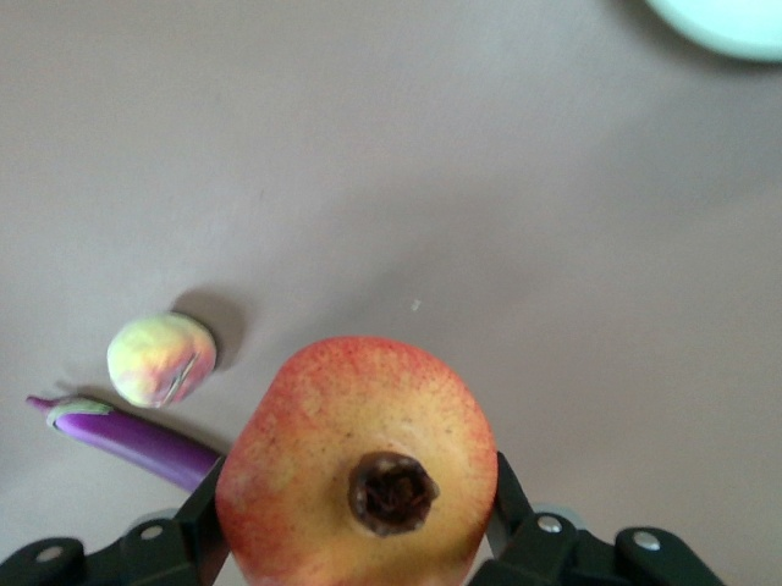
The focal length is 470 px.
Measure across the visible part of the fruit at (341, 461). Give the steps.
True span: about 7.0 cm
Edges: (225, 461), (496, 461)
Span in the image = 496 - 225 = 271 px
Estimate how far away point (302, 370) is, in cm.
12.0
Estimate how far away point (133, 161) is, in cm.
36.9
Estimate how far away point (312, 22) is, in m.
0.317
